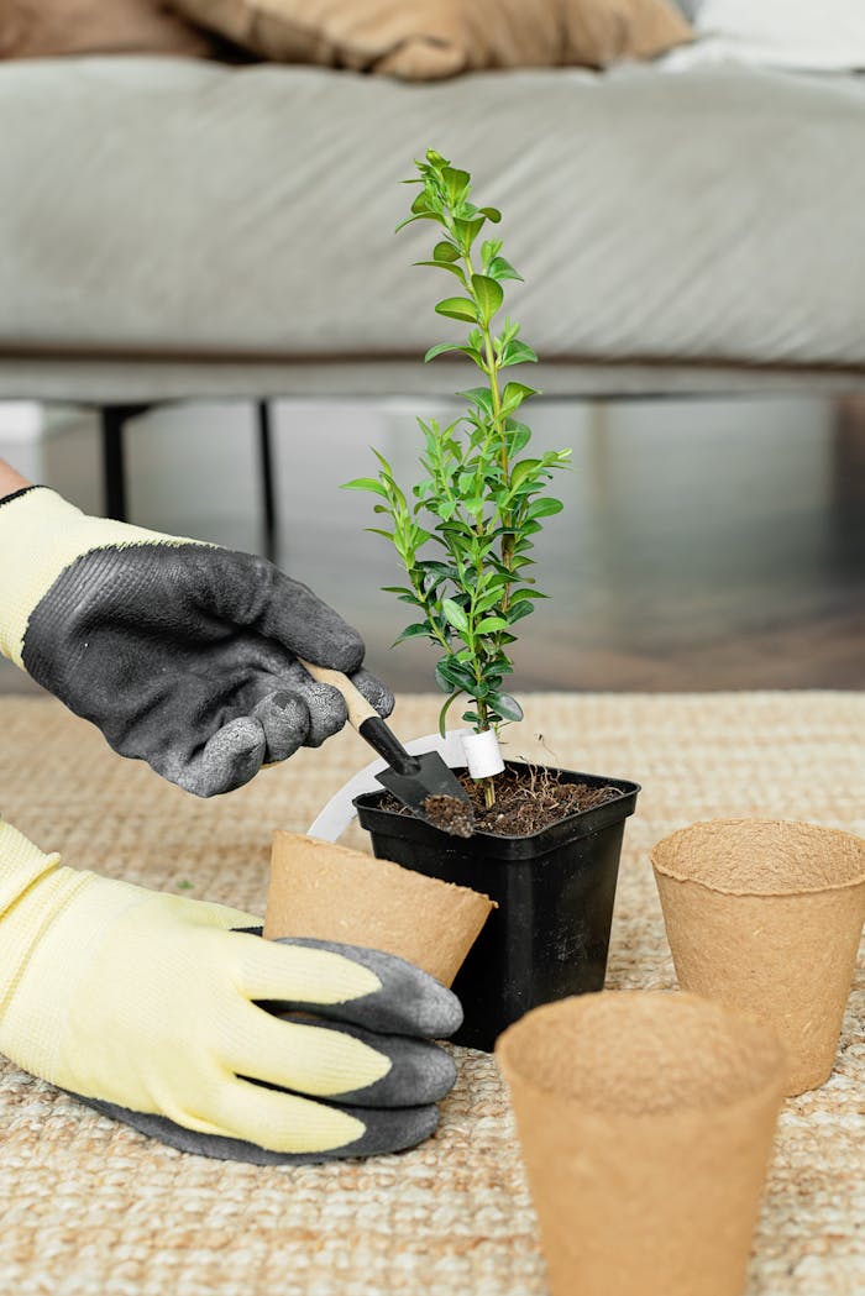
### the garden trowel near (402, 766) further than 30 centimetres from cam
Yes

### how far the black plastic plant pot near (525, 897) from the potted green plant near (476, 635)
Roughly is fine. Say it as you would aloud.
Nine centimetres

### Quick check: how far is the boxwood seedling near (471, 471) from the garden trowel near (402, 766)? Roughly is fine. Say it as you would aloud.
Ten centimetres

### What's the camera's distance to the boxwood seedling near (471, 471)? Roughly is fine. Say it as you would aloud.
Seventy-four centimetres

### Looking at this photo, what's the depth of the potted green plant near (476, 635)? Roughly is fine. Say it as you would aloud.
Seventy-five centimetres

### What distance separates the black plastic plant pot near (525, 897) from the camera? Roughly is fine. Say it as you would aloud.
Seventy-two centimetres

